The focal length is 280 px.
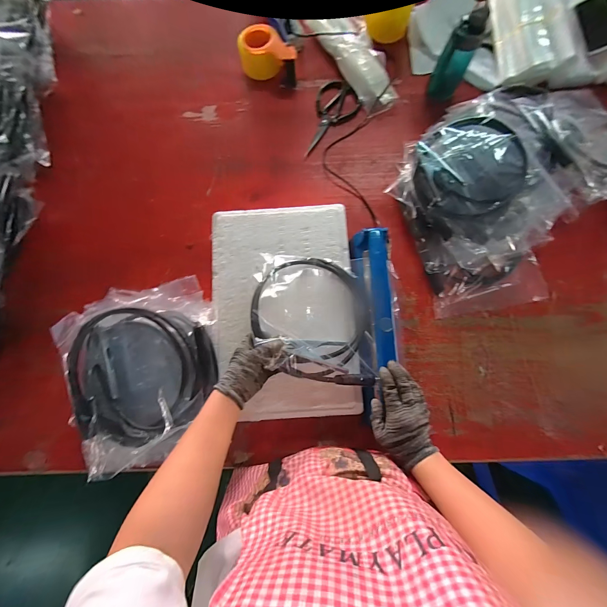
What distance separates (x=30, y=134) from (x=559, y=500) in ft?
5.336

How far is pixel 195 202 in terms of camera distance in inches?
26.33

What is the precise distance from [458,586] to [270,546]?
152 mm

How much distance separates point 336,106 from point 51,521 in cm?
218.6

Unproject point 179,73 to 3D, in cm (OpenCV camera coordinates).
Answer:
(-31.6, -58.5, 72.5)

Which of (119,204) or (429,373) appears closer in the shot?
(429,373)

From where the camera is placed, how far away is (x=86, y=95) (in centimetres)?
70.1

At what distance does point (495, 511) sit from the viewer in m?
0.344

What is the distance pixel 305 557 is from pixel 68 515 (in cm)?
191.4

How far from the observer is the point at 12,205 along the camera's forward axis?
23.86 inches

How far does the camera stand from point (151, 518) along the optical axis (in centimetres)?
30.1

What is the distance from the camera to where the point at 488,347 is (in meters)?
0.604

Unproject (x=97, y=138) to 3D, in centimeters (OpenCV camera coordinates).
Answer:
(-50.1, -40.2, 69.4)

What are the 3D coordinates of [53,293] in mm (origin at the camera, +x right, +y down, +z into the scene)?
(-540, -22, 614)

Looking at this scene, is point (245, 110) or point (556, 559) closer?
point (556, 559)

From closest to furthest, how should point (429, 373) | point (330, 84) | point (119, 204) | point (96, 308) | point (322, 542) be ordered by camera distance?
point (322, 542) → point (96, 308) → point (429, 373) → point (119, 204) → point (330, 84)

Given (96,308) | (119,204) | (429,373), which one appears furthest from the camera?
(119,204)

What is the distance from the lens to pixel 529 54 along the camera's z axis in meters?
0.687

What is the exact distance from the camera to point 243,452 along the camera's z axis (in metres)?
0.570

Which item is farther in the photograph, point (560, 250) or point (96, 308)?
point (560, 250)

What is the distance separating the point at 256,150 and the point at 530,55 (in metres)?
0.699

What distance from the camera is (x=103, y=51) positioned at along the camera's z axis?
0.707 m

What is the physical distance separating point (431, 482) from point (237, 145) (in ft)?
2.543
